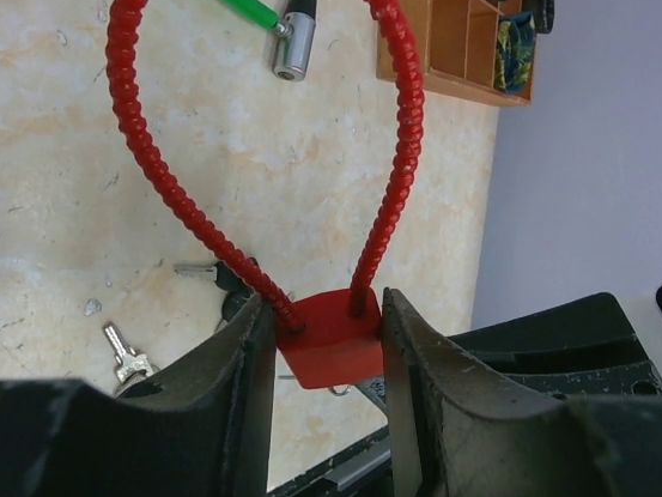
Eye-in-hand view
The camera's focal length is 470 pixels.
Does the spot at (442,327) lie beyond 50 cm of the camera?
Yes.
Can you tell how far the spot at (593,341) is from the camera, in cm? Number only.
19.1
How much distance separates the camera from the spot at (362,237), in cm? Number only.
43.8
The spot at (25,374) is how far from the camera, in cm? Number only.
21.7
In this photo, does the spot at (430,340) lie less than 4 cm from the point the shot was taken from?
No.
